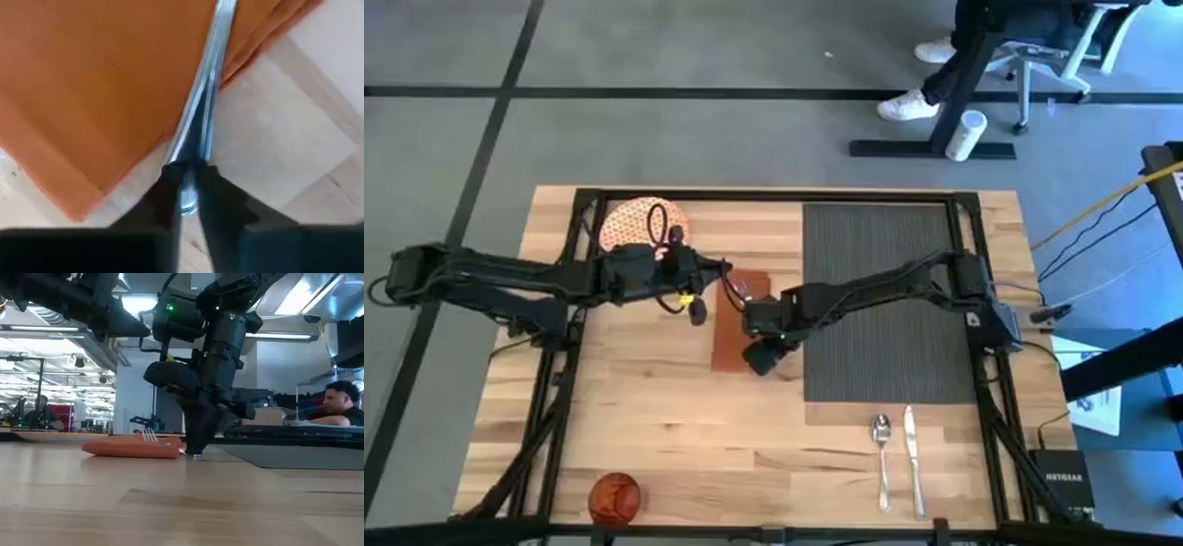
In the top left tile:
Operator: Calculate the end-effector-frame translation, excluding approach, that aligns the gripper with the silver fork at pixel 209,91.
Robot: 0.7 centimetres to the right; 3.9 centimetres up.
